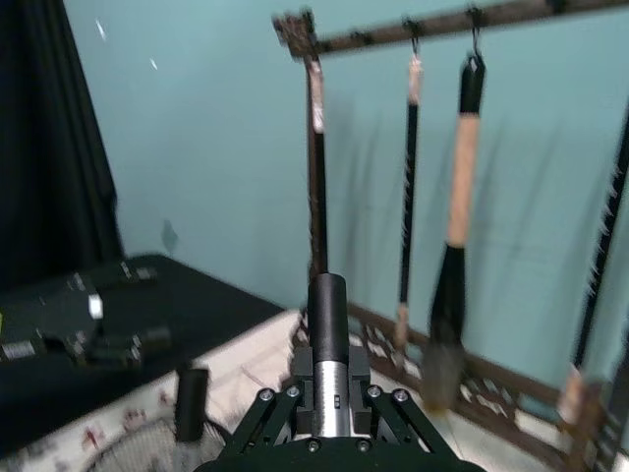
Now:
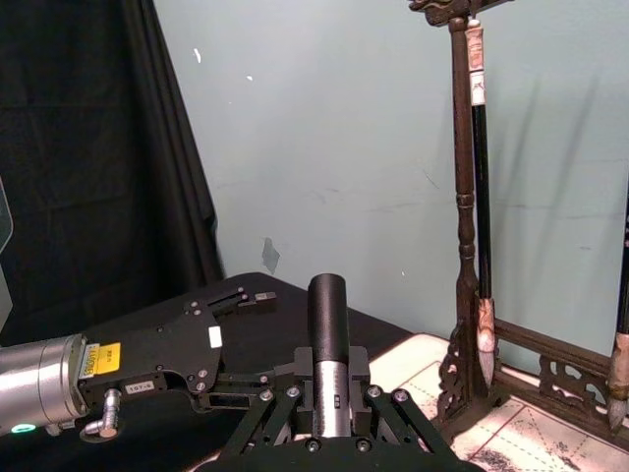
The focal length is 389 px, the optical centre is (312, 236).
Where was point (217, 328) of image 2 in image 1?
[99, 300]
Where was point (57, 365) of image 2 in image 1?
out of view
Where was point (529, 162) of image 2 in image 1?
[374, 174]
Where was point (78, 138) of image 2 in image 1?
out of view
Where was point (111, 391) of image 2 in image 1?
out of view
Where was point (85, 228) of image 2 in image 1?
out of view
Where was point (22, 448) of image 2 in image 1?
out of view
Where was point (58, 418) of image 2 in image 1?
out of view
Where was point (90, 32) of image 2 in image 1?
out of view
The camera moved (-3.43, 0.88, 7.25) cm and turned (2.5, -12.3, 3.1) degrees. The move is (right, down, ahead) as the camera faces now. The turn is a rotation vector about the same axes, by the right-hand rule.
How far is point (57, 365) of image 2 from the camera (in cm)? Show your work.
Match in image 1: out of view, so can't triangulate
Depth by eye: about 24.6 cm
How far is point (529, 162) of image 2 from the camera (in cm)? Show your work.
Match in image 1: (374, 174)
Lens distortion: small
With the camera's turn undone = (374, 174) rotated by (-2.5, 12.3, -3.1) degrees = (460, 182)
Shift in x = 460 - 529 = -69 px
Pixels from centre = 460 - 312 = 148 px
Depth = (focal length * move right - pixels from centre * move ahead) / shift = (389 * (-3.43) - 148 * 7.25) / (-69) = (-1334.27 - 1073) / (-69) = -2407.27 / (-69) = 34.9 cm
